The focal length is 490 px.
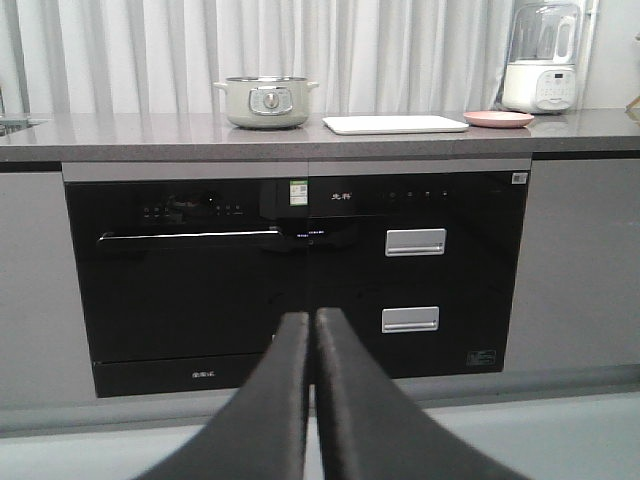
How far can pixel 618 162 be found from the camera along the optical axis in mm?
1314

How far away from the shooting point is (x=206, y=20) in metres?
1.71

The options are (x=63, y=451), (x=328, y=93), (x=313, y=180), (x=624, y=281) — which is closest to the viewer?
(x=313, y=180)

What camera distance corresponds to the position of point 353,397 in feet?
0.26

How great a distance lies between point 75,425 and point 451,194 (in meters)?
1.21

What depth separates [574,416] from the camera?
1.47 meters

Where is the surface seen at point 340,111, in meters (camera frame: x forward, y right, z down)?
(1.830, 0.116, -0.399)

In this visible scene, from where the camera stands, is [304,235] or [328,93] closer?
[304,235]

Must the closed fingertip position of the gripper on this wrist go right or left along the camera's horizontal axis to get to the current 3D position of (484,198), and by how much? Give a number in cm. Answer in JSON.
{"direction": "right", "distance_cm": 46.3}

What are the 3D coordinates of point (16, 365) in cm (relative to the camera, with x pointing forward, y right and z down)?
(130.7, -76.6, 38.2)

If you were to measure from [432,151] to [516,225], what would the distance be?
33.0cm

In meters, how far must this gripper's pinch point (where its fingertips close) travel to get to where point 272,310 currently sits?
1.25

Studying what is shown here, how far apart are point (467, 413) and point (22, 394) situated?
4.101 ft

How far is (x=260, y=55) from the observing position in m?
1.73

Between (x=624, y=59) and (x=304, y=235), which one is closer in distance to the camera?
(x=304, y=235)

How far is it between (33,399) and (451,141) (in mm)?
1298

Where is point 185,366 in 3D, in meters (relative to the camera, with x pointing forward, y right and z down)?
(1.371, -0.340, 0.405)

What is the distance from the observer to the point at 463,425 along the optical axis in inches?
56.44

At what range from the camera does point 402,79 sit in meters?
1.79

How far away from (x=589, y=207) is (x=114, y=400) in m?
1.40

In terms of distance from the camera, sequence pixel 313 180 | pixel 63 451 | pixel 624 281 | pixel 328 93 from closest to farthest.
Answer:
1. pixel 313 180
2. pixel 63 451
3. pixel 624 281
4. pixel 328 93

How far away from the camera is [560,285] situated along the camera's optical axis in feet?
4.66

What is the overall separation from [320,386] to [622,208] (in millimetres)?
1515

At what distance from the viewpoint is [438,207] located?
130.9cm

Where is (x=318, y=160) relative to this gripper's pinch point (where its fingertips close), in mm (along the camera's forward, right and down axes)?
(1112, 23, -177)

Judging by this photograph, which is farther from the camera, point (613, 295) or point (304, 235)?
point (613, 295)

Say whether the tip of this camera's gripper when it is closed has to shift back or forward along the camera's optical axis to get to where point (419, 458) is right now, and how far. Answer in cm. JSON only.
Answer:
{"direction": "back", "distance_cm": 5.9}
